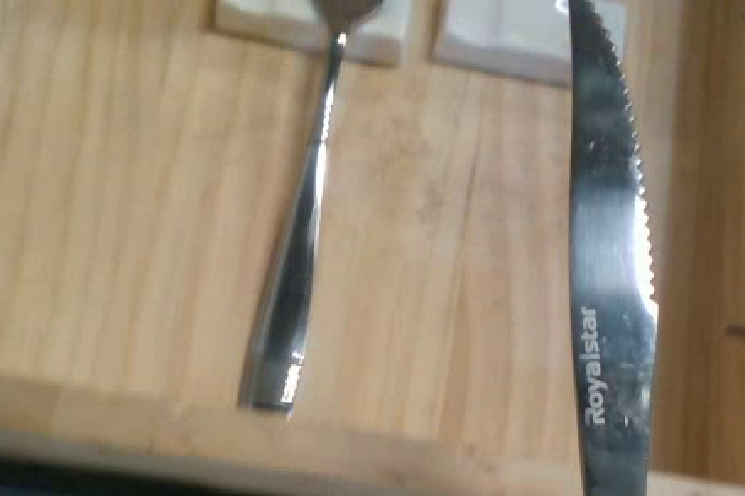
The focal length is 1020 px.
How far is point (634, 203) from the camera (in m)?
0.18
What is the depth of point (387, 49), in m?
0.41
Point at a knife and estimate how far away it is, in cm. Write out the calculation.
Pixel: (615, 309)
Edges: (572, 279), (653, 277)
Apparent span = √((653 - 572)² + (279 - 277)²) = 81 px
Real span ≈ 1.4 cm
Depth = focal length · real span / apparent span = 1020 · 1.4 / 81 = 17.6 cm
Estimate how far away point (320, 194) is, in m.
0.39
